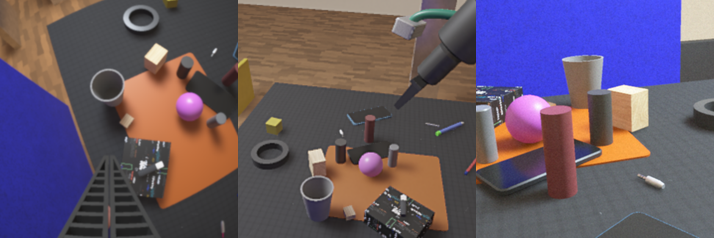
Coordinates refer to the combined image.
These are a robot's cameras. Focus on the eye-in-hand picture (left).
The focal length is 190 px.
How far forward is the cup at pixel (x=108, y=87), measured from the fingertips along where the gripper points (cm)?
36.9 centimeters
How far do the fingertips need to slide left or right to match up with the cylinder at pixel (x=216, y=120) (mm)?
right by 236 millimeters
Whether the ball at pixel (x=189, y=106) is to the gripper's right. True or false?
true
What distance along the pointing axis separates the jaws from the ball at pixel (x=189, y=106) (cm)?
26.3 centimeters
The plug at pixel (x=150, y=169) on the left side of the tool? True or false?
false
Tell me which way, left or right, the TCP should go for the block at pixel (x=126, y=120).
right
